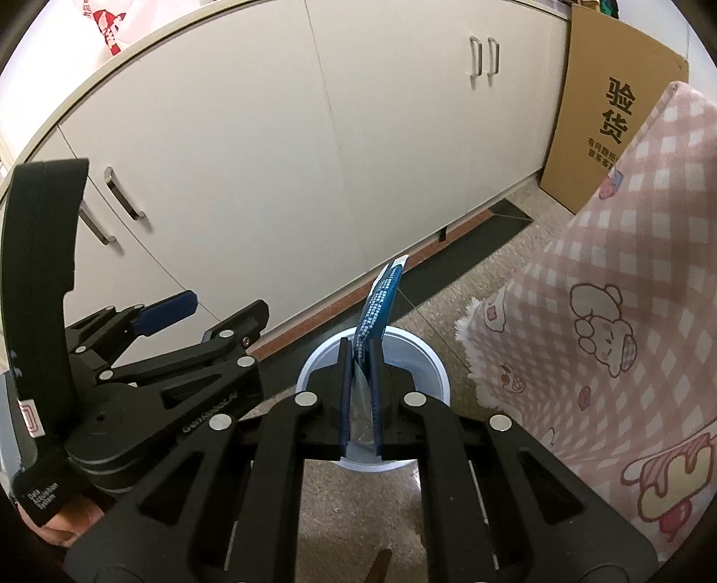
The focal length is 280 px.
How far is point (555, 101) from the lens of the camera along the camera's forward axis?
2.157ft

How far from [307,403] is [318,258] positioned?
1.815 ft

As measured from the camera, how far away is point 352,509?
474 millimetres

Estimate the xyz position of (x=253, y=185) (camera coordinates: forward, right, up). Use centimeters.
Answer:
(40.8, -17.3, 14.7)

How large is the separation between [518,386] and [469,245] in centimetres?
61.7

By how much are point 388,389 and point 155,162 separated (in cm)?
40.5

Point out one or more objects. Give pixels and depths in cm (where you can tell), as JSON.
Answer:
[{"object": "blue-and-white wrapper", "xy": [379, 309], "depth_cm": 13.8}, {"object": "cardboard box", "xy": [614, 116]}]

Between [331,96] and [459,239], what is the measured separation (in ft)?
2.148

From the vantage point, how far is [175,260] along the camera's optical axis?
40.5 cm

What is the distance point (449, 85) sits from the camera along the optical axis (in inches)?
17.85

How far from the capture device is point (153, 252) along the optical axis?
36.8cm

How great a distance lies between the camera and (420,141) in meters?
0.527

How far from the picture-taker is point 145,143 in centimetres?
25.5

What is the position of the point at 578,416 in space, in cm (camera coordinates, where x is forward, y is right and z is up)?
(17.3, 20.6, -13.2)

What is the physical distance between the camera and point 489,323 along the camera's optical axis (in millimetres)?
293

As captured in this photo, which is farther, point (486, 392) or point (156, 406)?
point (486, 392)

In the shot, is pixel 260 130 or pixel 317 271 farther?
pixel 317 271

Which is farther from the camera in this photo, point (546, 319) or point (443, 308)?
point (443, 308)
